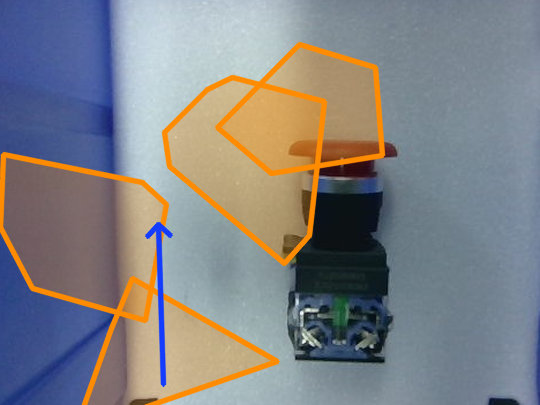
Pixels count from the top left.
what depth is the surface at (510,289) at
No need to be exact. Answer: 21 cm
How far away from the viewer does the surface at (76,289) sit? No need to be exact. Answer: 18 cm
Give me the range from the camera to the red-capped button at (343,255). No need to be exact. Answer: 18 cm
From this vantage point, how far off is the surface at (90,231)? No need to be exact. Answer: 20 cm
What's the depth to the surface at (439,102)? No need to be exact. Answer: 21 cm
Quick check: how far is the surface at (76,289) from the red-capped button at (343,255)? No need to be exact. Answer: 9 cm
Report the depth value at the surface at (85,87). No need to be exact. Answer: 19 cm
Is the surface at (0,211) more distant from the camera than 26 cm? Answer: No
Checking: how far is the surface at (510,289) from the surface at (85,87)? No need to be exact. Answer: 18 cm
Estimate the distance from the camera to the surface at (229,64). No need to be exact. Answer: 21 cm
